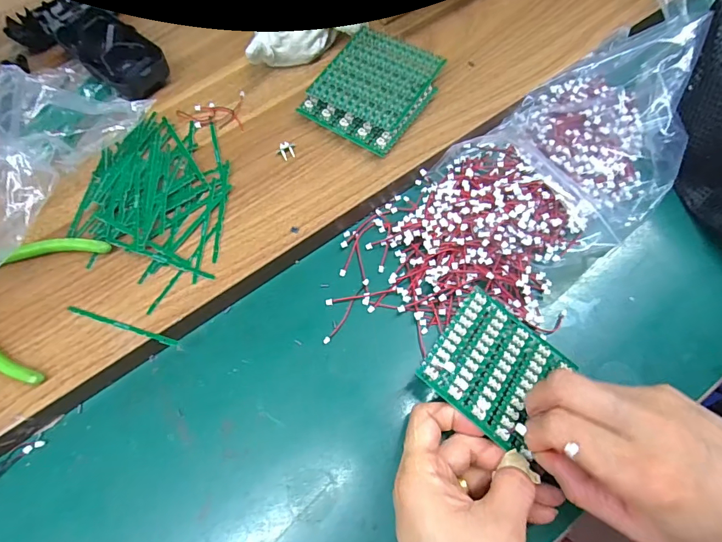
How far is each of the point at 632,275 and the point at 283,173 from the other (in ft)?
0.909

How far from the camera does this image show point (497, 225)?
0.307 meters

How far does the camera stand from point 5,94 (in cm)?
32.8

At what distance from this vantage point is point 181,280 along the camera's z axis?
0.311 m

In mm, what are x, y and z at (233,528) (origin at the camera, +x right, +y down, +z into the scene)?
(-83, 166, 277)

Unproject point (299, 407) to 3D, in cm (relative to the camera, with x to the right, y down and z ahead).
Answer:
(-4.2, 9.5, 29.8)

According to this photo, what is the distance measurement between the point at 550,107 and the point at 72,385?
1.375 ft

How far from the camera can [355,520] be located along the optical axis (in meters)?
0.269

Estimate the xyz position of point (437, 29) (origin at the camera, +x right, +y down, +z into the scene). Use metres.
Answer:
(0.070, -0.222, 0.393)

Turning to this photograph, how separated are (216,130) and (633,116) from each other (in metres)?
0.342

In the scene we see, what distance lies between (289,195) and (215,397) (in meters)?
0.160

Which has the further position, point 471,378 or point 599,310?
point 599,310

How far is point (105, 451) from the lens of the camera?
0.968ft

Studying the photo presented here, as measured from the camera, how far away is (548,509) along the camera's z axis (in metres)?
0.243

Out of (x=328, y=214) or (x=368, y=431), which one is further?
(x=328, y=214)

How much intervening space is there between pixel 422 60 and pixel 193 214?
223 mm

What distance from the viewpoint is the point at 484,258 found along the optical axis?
0.314 metres

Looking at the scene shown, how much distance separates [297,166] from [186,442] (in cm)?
21.8

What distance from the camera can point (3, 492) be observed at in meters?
0.289

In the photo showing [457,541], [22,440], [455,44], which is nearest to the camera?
[457,541]

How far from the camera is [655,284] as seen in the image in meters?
0.317

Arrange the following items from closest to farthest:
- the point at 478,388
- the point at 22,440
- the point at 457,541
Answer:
the point at 457,541 → the point at 478,388 → the point at 22,440
